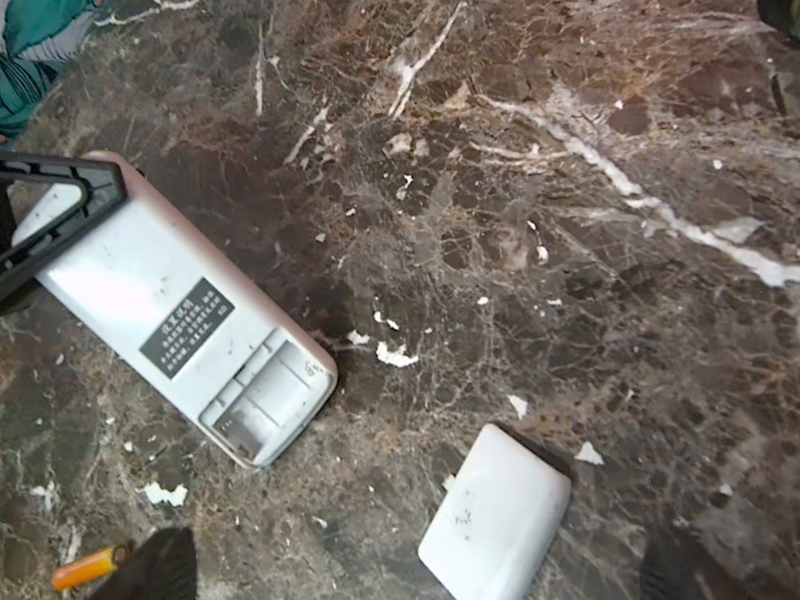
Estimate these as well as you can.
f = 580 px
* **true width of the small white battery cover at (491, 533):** 37mm.
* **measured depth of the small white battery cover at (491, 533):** 184mm.
